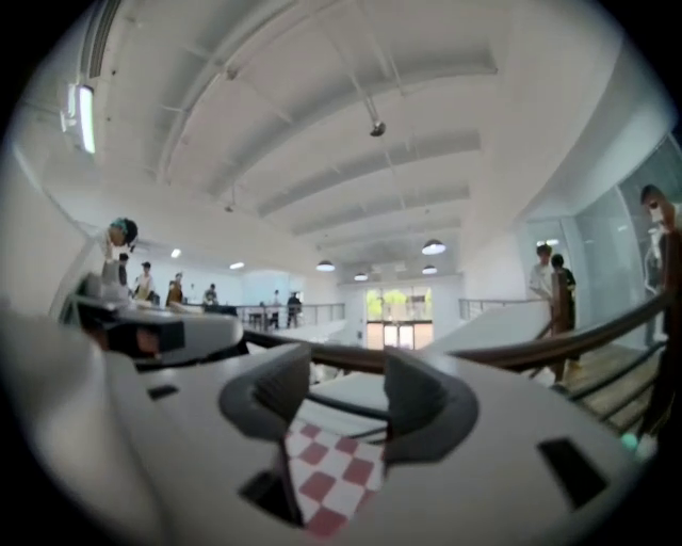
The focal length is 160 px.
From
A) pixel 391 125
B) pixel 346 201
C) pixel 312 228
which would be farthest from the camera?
pixel 312 228

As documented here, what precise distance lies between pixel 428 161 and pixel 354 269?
15.950 feet

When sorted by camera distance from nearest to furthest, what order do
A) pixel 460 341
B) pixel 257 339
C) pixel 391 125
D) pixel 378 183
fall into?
pixel 257 339, pixel 460 341, pixel 391 125, pixel 378 183

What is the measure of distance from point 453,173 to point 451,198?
791 millimetres

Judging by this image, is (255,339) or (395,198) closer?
(255,339)

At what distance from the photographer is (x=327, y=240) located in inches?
228.05

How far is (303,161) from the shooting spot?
2.662m

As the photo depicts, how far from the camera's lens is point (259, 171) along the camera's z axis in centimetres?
264.3

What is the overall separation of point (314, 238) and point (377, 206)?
248.3 cm

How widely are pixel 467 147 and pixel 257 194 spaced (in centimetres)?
453.4

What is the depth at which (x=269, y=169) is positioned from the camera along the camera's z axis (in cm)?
265.8

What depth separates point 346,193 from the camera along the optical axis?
142.60 inches

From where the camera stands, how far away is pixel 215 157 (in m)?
2.064

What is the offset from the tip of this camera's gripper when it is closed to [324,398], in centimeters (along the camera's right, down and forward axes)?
(-7.0, 45.1, 41.1)

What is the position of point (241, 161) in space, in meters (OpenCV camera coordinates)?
(-1.937, -2.008, 2.368)

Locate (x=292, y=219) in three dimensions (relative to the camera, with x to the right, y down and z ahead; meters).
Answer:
(-1.565, -1.484, 4.577)

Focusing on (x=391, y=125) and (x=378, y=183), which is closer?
(x=391, y=125)

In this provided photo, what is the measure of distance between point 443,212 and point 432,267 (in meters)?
2.392

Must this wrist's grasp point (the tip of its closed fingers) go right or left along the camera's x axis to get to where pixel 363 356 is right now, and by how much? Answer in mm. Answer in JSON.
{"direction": "right", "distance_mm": 66}

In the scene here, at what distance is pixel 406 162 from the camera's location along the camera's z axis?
99.38 inches

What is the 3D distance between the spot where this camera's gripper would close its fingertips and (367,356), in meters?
0.407

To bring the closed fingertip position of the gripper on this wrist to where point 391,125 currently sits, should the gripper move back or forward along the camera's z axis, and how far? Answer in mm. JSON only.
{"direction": "forward", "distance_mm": 1823}

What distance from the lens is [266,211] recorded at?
155.31 inches

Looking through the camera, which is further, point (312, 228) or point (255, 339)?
point (312, 228)

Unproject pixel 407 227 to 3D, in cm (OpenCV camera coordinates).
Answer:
(199.7, -128.6, 478.1)

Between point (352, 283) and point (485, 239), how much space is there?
4.886m

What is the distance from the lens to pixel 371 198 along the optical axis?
382.6 centimetres
